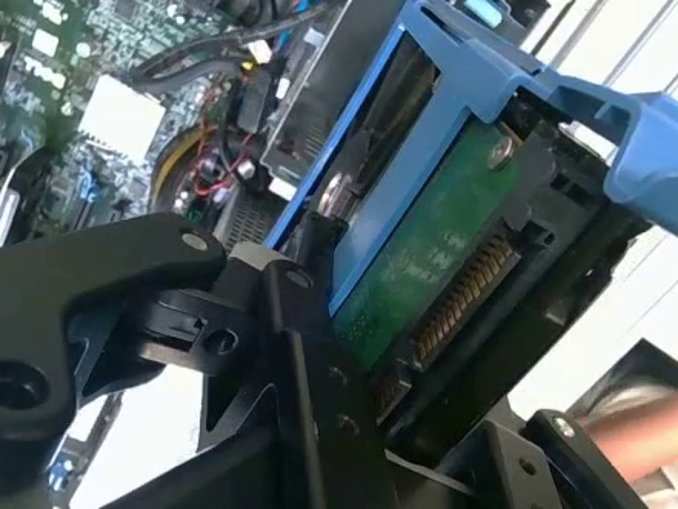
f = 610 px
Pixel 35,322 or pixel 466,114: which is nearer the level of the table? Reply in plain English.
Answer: Of pixel 35,322 and pixel 466,114, pixel 466,114 is lower.
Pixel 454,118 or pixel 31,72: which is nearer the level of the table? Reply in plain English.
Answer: Of pixel 454,118 and pixel 31,72, pixel 31,72 is lower.
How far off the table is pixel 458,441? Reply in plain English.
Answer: Relative to the table, the height of pixel 458,441 is 33.2 centimeters.
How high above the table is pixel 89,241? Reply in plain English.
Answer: Measured up from the table, pixel 89,241 is at 32.6 centimeters.
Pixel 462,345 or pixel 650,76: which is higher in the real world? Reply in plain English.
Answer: The one that's higher is pixel 462,345.
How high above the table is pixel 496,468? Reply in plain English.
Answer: Measured up from the table, pixel 496,468 is at 34.4 centimeters.
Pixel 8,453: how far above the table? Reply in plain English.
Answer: Relative to the table, the height of pixel 8,453 is 36.6 centimeters.
